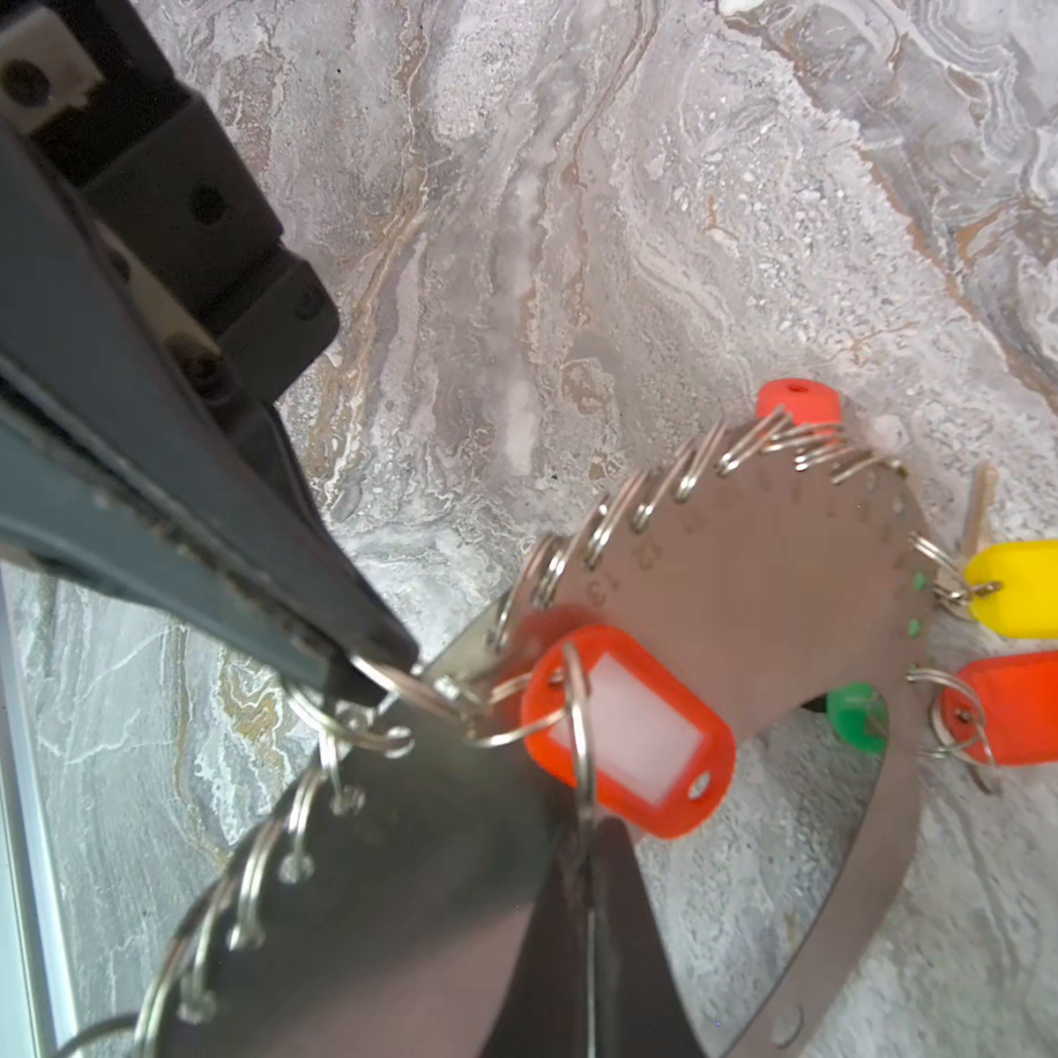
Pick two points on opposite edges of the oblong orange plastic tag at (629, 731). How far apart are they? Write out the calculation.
Physical size ~ 1.9 cm
Opposite edges: (596, 769), (677, 679)
Apparent size = sqrt((677 - 596)**2 + (769 - 679)**2) = 121 px
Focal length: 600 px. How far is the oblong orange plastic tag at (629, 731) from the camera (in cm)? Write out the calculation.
Distance from the camera = focal length * physical size / apparent size = 600 * 1.9 / 121 = 9.4 cm
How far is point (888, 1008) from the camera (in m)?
0.133
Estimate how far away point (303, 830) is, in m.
0.080
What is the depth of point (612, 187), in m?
0.221
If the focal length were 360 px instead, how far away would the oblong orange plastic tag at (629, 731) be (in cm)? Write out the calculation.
Distance from the camera = focal length * physical size / apparent size = 360 * 1.9 / 121 = 5.7 cm
